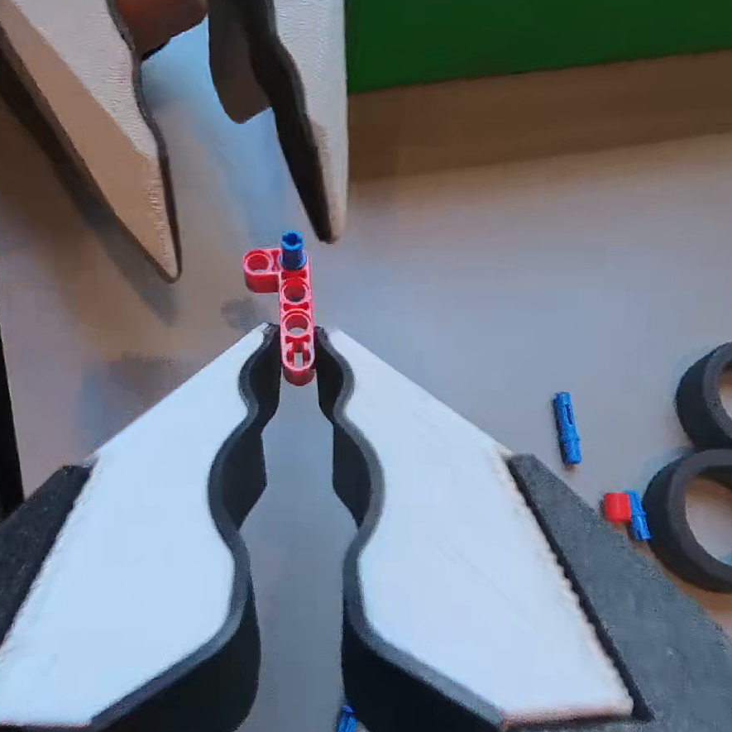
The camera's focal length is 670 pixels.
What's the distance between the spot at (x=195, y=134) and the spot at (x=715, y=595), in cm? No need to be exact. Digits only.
24
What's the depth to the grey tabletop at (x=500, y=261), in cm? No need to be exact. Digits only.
25
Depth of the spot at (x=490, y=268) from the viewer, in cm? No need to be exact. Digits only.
25
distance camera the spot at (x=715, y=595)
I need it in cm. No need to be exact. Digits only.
21
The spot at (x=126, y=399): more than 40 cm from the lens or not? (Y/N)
N
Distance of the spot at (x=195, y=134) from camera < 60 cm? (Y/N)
Y
